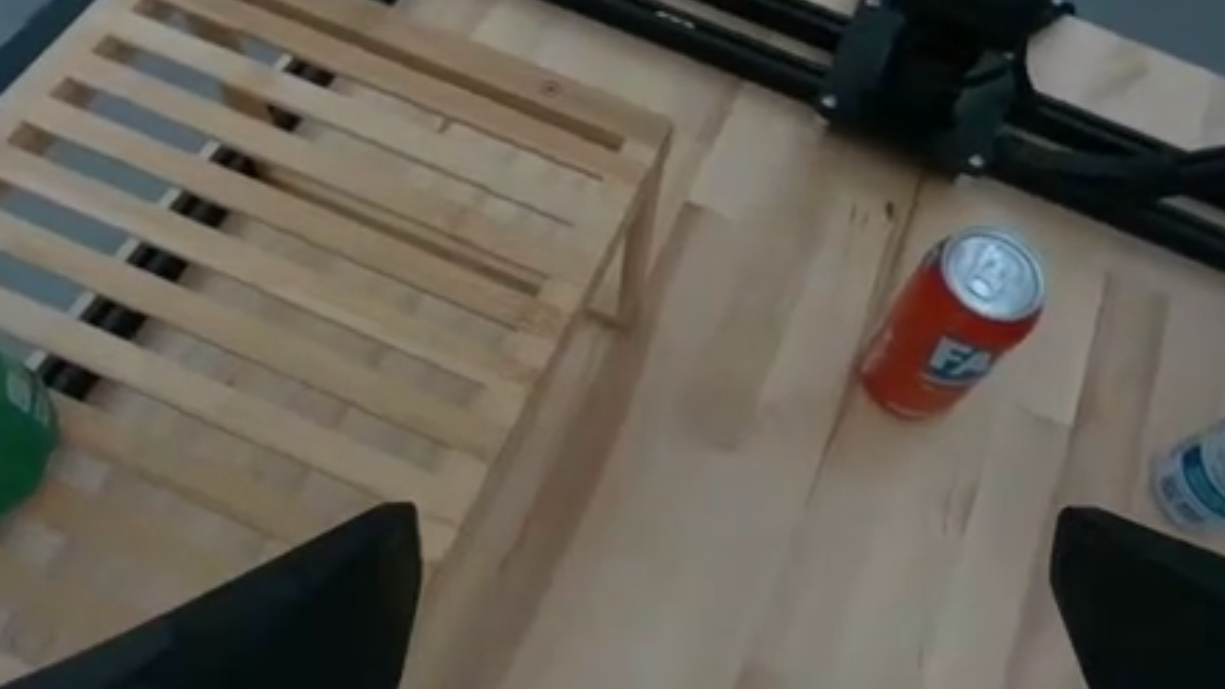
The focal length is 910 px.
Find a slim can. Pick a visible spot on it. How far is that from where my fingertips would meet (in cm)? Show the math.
Where the fingertips would meet: at (759, 558), depth ≈ 11.0 cm
Slim can: at (964, 316), depth ≈ 44.4 cm
Forward = object depth − fingertip depth = 44.4 − 11.0 = 33.4 cm
Right of the fingertips ≈ 13.2 cm
Down from the fingertips ≈ -6.0 cm
Distance = √(forward² + right² + down²) = √(33.4² + 13.2² + (-6.0)²) = 36.4 cm
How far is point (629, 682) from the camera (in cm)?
46.5
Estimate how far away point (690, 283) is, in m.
0.566
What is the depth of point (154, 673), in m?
0.063
